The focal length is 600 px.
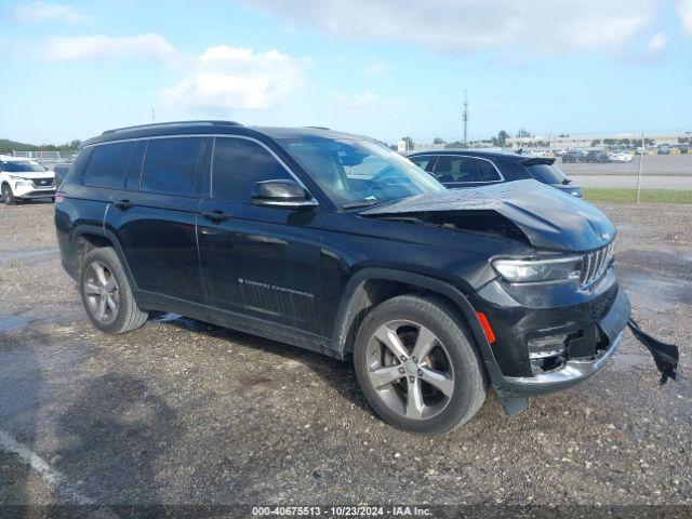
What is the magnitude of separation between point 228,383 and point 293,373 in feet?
1.65

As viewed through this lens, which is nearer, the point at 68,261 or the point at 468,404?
the point at 468,404

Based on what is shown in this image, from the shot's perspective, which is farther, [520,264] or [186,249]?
[186,249]

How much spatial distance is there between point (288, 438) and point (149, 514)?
97 centimetres

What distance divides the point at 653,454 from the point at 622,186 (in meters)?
24.1

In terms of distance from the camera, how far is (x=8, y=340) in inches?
222

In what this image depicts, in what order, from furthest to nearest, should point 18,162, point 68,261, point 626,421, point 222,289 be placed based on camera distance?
point 18,162 > point 68,261 > point 222,289 > point 626,421

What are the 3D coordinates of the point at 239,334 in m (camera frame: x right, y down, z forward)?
(-1.00, 0.71, 5.64)

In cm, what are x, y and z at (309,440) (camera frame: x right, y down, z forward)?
(-22, 110, 364)

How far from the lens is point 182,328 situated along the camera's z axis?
5945 mm

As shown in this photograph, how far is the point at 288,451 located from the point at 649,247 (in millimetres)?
8617

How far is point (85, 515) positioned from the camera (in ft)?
9.59

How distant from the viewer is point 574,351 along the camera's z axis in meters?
3.43

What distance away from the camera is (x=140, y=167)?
17.4ft

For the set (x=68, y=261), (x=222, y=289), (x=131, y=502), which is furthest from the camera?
(x=68, y=261)

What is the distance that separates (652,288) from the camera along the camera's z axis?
7.27 metres

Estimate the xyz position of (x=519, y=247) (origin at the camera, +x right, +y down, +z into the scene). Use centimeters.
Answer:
(96, -7, 330)

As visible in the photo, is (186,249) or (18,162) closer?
(186,249)

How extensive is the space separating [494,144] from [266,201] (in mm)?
32551

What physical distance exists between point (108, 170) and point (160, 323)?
1607 mm

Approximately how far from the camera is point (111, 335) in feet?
18.7

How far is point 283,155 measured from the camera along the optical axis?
4.32 metres

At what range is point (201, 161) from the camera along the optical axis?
4781 millimetres
